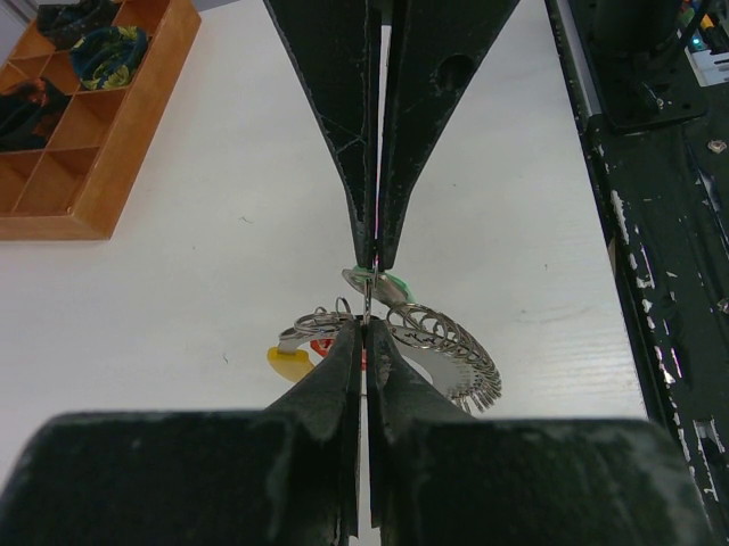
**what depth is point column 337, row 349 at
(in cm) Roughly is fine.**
11

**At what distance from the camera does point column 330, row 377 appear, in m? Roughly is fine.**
0.09

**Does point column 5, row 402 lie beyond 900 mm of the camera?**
No.

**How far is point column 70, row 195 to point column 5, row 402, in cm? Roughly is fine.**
23

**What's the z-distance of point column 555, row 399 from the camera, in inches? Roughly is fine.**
11

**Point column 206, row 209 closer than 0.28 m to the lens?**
No.

